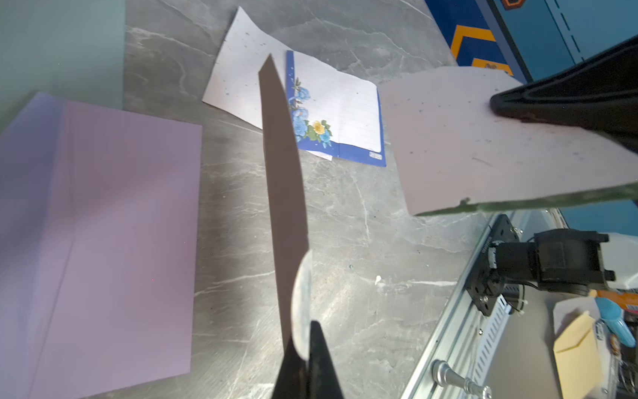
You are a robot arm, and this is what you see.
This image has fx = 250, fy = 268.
What depth does the camera see the point at [398, 12] at? No need to be exact. Write numbers in words.
four hundred eighty-one millimetres

Camera distance of the point at [115, 244]? No need to be exact. Write numbers in words.
two hundred seven millimetres

Who is nearer to the camera, the point at [421, 132] or the point at [297, 363]?
the point at [297, 363]

Range to the point at [179, 99]? No need to be exact. Write numbers in words.
two hundred fifty-three millimetres

depth from camera for the point at [74, 346]
No need to be exact. Write numbers in words.
one hundred eighty-six millimetres

